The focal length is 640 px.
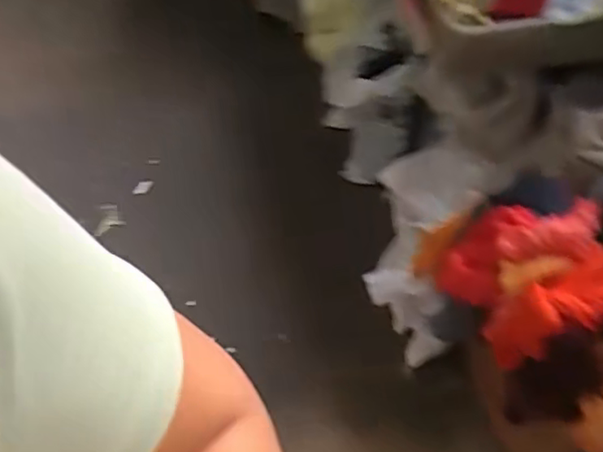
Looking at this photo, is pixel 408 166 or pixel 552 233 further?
pixel 408 166

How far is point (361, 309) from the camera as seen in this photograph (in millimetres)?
1420

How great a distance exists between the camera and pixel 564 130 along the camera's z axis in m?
1.19

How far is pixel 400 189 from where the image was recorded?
1302mm

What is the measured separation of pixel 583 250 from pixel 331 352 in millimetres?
632

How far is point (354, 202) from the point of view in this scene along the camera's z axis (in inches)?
69.96

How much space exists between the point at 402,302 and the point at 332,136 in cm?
60.2

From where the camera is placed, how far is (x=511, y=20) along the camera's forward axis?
0.98 metres

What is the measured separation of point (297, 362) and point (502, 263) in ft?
1.85

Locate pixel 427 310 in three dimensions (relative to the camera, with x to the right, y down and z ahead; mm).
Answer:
(269, 183, 1362)

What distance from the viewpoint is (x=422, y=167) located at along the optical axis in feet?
4.35

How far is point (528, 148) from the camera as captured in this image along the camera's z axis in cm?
125.6

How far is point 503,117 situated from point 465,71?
0.489 feet

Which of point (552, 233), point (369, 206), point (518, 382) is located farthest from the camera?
point (369, 206)

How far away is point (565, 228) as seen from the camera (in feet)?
3.23

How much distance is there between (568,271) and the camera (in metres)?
0.97

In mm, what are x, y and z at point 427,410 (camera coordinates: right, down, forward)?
(274, 405, 1379)

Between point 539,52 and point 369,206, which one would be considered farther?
point 369,206

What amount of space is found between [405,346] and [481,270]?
1.285 feet

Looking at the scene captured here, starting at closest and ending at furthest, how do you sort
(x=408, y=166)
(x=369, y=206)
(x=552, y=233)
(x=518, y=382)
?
(x=552, y=233) → (x=518, y=382) → (x=408, y=166) → (x=369, y=206)

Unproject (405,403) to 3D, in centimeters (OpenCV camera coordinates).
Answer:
(23.0, 39.3, 139.4)

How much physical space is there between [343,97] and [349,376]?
67.8cm

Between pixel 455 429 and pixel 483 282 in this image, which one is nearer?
pixel 483 282
